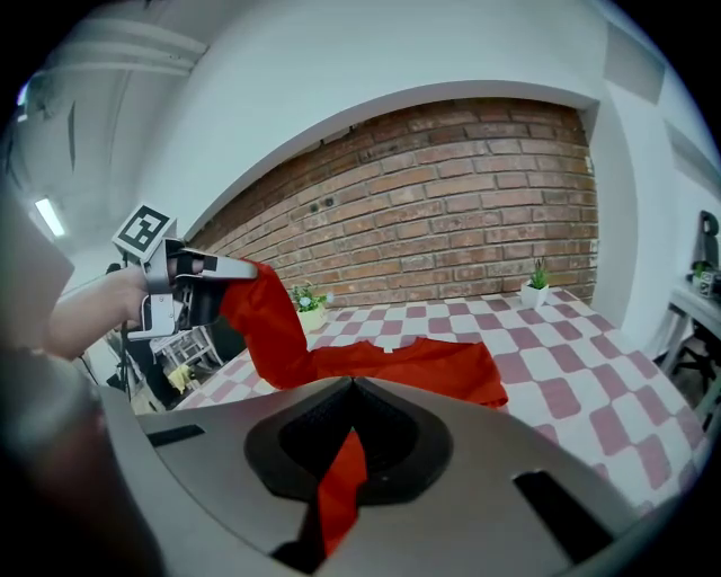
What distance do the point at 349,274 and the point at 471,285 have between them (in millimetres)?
465

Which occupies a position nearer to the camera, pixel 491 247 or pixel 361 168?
pixel 491 247

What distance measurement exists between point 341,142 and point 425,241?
0.473 metres

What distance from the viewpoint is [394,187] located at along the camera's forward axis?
0.507 meters

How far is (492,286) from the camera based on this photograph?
0.509 metres

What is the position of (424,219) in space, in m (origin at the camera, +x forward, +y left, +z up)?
(0.519, -0.232, 0.255)

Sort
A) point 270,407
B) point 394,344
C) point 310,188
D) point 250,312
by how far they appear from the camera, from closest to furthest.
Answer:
point 270,407 → point 250,312 → point 394,344 → point 310,188

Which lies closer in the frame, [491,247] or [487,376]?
[487,376]

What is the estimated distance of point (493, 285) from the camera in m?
0.505

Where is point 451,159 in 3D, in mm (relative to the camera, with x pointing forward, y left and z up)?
(411, -305, 431)

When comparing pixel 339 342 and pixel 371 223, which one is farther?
pixel 371 223

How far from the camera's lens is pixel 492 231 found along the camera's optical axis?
44.8 centimetres

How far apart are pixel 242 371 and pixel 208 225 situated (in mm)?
1045

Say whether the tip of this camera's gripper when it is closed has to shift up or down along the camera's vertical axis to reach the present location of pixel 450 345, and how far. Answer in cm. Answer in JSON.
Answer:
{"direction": "down", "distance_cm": 6.1}

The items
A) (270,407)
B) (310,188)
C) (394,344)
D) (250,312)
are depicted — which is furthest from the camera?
(310,188)

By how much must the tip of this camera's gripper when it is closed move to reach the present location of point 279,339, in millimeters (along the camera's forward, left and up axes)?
(124, 102, -12)

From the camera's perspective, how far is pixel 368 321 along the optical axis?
580 millimetres

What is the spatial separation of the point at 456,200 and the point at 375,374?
0.562 m

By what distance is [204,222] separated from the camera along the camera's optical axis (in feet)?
2.639

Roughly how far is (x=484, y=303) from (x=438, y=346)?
0.917 ft

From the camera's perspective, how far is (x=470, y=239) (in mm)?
486

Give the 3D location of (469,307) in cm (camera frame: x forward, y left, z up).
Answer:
(49.1, -37.2, -3.9)

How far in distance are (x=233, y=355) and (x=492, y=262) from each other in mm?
1399

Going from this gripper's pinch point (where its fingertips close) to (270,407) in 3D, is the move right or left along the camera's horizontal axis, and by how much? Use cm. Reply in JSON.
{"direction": "left", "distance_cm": 3.1}

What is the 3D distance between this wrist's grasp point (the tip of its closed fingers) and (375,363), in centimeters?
27.9

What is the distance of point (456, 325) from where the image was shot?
1.401 ft

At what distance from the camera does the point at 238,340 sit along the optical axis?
87.3cm
